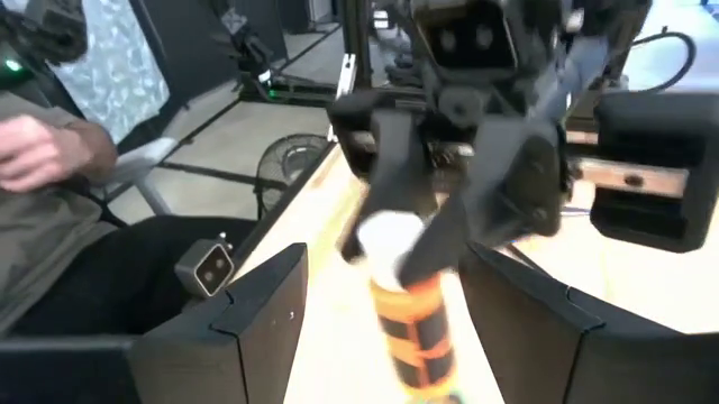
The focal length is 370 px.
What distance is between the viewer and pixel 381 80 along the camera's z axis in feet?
2.31

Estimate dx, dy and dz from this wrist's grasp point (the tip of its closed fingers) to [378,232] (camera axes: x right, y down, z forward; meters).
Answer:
(-0.003, -0.005, 0.041)

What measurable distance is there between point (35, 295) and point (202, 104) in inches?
97.29

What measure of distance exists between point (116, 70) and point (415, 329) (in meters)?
2.46

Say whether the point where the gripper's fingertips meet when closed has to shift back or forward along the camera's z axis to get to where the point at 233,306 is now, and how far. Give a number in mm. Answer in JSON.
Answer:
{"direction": "back", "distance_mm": 41}

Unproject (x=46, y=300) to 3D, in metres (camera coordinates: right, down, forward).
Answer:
(-0.496, 0.161, 0.577)

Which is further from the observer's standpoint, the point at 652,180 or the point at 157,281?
the point at 157,281

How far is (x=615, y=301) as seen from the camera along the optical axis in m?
0.34

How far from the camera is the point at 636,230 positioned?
145 millimetres

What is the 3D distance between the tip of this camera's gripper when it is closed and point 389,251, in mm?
32

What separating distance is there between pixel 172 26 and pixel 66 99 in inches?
39.81

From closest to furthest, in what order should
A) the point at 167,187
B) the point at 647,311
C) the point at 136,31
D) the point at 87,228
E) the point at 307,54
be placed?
the point at 647,311
the point at 87,228
the point at 167,187
the point at 136,31
the point at 307,54

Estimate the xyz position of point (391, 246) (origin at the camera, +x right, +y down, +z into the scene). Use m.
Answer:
(0.013, 0.018, 0.142)

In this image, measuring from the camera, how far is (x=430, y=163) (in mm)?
199

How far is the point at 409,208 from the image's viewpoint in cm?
18.7

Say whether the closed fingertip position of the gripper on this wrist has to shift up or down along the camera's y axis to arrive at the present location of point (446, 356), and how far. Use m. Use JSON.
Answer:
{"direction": "down", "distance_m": 0.052}

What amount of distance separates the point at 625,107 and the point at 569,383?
104 mm

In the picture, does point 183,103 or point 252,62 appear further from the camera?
point 183,103

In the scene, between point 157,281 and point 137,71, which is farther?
point 137,71

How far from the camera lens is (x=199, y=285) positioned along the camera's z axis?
35.9cm

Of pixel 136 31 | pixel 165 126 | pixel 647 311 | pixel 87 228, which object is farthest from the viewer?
pixel 165 126

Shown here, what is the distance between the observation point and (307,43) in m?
3.46

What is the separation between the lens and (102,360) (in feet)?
0.12

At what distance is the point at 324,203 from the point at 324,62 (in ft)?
9.18

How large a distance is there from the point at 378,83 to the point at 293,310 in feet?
2.13

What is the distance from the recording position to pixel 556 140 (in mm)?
136

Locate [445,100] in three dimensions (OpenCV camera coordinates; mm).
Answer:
(43, -49, 182)
